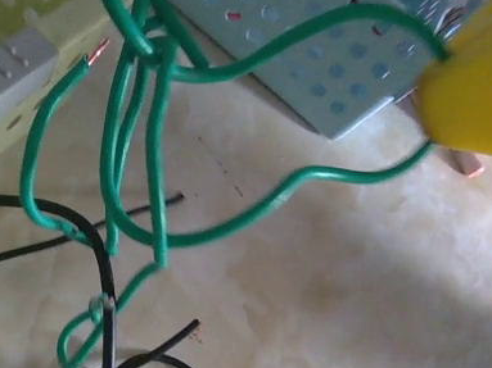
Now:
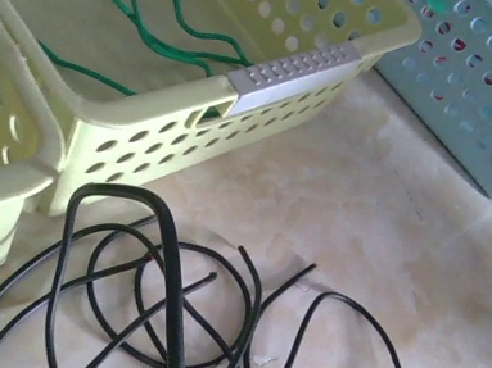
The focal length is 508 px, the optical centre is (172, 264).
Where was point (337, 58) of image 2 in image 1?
[10, 69]
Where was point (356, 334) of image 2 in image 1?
out of view
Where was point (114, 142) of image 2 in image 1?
out of view
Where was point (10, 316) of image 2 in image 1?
out of view
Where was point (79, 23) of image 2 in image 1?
out of view
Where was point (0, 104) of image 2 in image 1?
out of view
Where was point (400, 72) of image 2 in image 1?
out of view
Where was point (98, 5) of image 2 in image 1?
out of view
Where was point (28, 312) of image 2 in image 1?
out of view
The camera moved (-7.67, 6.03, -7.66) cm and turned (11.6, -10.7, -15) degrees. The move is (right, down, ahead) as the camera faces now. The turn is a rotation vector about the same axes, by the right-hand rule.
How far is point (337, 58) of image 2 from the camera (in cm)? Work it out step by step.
Same point in image 1: (10, 69)
Lens distortion: small
With the camera's turn undone = (10, 69) rotated by (-11.6, 10.7, 15) degrees = (153, 163)
Disparity in x = 153 - 337 = -184 px
Pixels from centre = 153 - 172 = -19 px
Depth = (focal length × move right - pixels from centre × move ahead) / disparity = (508 × (-7.67) - (-19) × (-7.66)) / (-184) = (-3896.36 - 145.54) / (-184) = -4041.9 / (-184) = 22.0 cm
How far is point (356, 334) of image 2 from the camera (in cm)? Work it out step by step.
Same point in image 1: out of view, so can't triangulate
Depth by eye ≈ 26.0 cm
